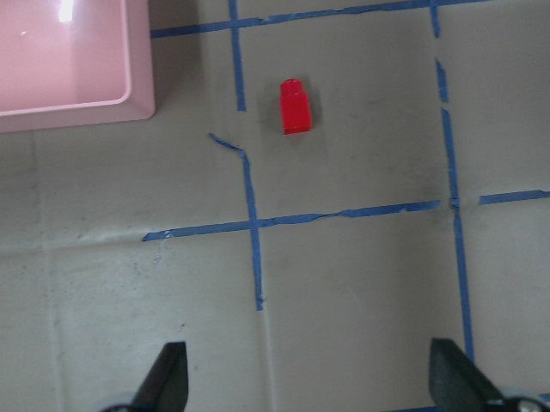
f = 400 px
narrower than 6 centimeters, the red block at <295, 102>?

Yes.

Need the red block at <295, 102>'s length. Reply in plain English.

The estimate for the length of the red block at <295, 102> is 6.1 centimeters.

